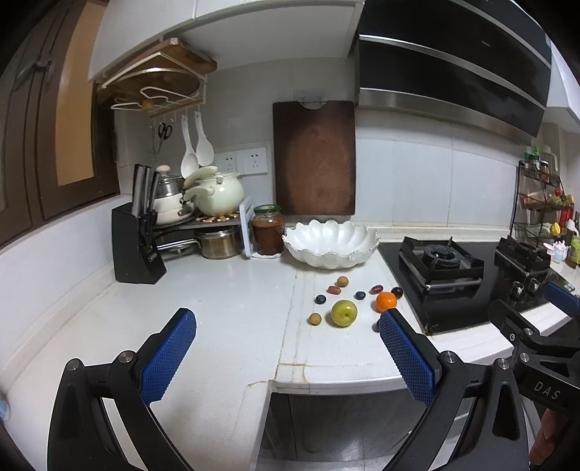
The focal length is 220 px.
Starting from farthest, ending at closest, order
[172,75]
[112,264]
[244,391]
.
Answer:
[112,264] → [172,75] → [244,391]

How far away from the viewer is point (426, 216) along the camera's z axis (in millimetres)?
725

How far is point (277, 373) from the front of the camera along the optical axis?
29.5 cm

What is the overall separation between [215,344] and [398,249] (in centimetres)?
59.7

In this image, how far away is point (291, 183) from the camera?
0.719m

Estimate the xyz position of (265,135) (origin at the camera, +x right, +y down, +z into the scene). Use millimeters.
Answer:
(-74, -376, 690)

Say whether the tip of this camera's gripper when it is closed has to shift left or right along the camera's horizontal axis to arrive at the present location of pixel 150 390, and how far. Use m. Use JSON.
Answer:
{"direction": "left", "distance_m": 0.052}

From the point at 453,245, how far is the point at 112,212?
101.0 centimetres

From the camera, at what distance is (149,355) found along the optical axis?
0.069 metres

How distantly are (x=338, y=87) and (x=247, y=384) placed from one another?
2.714ft

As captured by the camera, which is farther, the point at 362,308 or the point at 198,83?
the point at 198,83

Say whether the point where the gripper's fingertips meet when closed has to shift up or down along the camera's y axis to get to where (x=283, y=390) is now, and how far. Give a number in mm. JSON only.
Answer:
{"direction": "down", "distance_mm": 182}

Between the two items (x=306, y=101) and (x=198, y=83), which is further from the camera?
(x=306, y=101)

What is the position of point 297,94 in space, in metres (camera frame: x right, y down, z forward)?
(0.033, -0.508, 0.620)

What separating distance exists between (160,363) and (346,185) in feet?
2.345

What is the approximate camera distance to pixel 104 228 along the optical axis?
0.540 metres

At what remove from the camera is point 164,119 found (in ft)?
1.968

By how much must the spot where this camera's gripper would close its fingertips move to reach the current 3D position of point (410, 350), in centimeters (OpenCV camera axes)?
(5.2, 0.9, -5.5)

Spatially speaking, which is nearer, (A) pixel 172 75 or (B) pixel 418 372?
(B) pixel 418 372

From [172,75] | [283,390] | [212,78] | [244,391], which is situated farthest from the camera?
[212,78]

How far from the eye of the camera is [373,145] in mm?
657

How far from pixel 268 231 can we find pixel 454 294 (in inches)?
21.10

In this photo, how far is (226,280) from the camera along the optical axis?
56.5 cm

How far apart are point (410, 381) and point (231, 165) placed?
2.601 feet

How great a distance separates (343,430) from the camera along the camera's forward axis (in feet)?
1.154

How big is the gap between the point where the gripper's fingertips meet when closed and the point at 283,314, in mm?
316

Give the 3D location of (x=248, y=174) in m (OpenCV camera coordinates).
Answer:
(-0.136, -0.253, 0.748)
